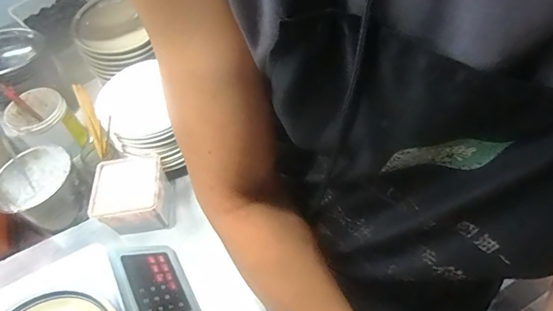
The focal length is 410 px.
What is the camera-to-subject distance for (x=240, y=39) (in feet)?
0.867

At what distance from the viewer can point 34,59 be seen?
3.129 feet

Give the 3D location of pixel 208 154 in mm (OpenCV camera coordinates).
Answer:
(-55, -1, 336)

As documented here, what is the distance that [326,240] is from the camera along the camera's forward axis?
0.423 m

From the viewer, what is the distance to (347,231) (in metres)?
0.397

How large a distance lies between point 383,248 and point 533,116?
0.195 m

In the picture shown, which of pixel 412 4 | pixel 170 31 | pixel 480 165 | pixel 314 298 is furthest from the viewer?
pixel 314 298

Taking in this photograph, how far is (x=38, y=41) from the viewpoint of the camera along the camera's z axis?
3.177 ft

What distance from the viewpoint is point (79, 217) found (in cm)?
80.2

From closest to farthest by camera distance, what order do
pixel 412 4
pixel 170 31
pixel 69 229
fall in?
pixel 412 4 → pixel 170 31 → pixel 69 229

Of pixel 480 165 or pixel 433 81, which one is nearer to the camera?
pixel 433 81

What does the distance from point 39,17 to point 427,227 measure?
3.878ft

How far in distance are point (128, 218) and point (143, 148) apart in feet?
0.410

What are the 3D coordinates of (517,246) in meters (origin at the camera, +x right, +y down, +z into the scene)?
(0.186, 0.070, 0.307)

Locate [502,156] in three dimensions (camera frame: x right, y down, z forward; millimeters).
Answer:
(154, 1, 271)

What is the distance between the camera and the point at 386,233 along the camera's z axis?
36.8 cm

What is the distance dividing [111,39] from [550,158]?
0.820 m

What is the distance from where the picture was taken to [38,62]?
964 millimetres

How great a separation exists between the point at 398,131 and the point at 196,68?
5.50 inches

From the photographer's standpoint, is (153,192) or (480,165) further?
(153,192)

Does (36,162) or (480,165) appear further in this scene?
(36,162)

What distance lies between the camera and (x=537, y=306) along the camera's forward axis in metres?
0.565

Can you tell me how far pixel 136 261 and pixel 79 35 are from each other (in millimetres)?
481
